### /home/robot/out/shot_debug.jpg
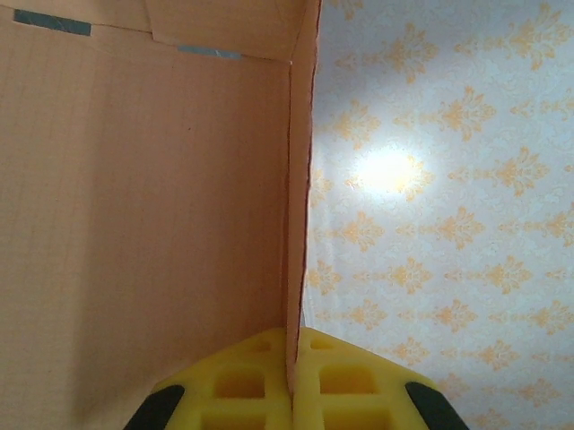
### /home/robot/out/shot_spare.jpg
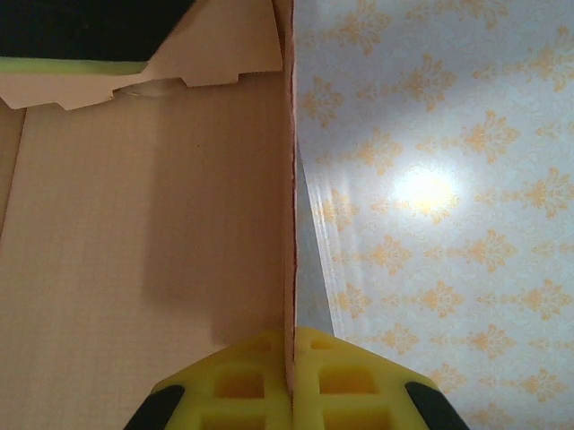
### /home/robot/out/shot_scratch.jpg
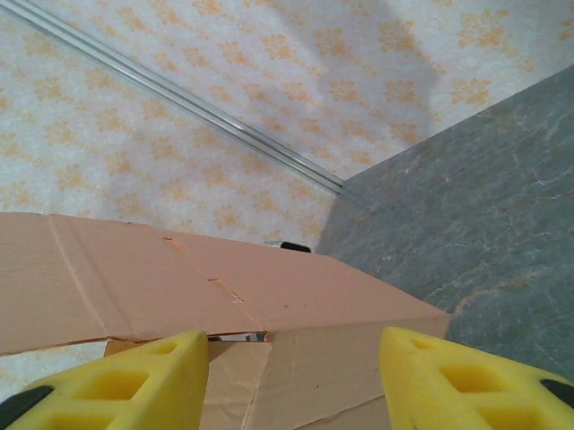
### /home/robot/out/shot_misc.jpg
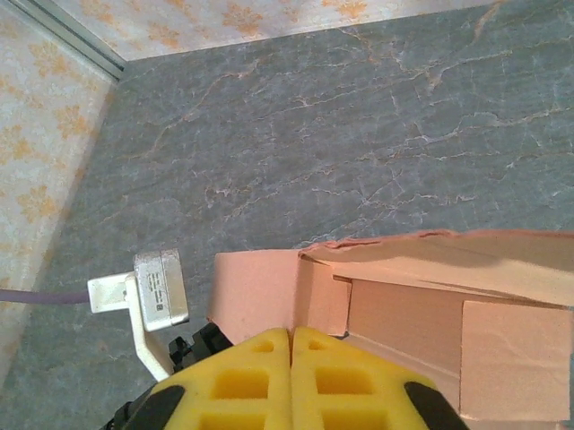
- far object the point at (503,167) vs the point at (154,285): The point at (503,167).
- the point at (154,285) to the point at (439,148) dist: 26.5 centimeters.
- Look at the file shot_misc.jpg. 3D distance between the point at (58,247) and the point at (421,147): 52.7 centimeters.
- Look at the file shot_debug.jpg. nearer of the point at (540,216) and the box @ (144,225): The box @ (144,225).
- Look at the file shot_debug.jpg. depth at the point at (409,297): 50.4 centimeters.
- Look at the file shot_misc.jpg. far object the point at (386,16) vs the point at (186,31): The point at (186,31).
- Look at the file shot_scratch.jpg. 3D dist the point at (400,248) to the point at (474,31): 28.1 centimeters.
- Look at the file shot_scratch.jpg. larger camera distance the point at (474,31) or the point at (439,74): The point at (439,74).
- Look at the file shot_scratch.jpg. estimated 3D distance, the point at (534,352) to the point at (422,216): 24.1 centimeters.
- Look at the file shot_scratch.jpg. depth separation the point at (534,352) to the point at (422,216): 21.8 centimeters.
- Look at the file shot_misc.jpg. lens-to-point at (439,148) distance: 31.7 centimeters.
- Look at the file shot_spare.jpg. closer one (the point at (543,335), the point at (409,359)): The point at (543,335).
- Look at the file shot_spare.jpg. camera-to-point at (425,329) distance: 50.5 centimeters.
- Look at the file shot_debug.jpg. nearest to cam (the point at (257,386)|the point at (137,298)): The point at (257,386).
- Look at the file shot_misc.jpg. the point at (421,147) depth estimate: 32.6 centimeters.
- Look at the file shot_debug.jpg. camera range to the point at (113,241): 11.1 centimeters.
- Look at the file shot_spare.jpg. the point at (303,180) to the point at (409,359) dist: 32.2 centimeters.
